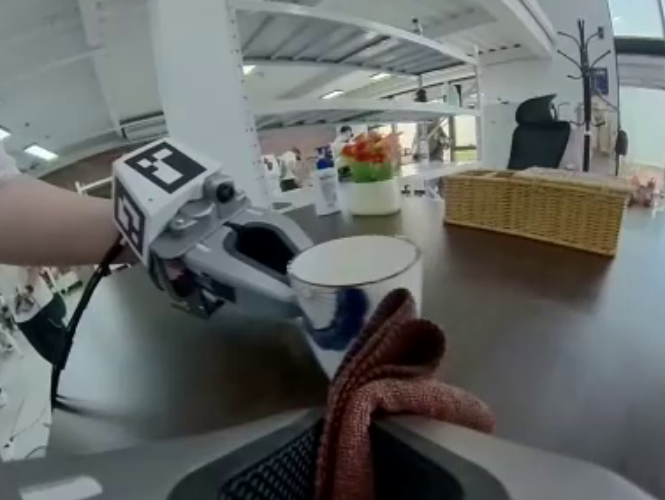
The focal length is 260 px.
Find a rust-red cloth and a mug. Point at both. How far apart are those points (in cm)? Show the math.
Rust-red cloth: pixel (384, 374), depth ≈ 10.1 cm
Mug: pixel (342, 272), depth ≈ 15.8 cm
Difference across the image ≈ 4.6 cm
Depth difference = 15.8 − 10.1 = 5.7 cm
Total distance = √(difference across the image² + depth difference²) = √(4.6² + 5.7²) = 7.3 cm
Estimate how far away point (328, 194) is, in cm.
64.4
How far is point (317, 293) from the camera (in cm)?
12.6
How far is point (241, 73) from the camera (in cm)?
73.2
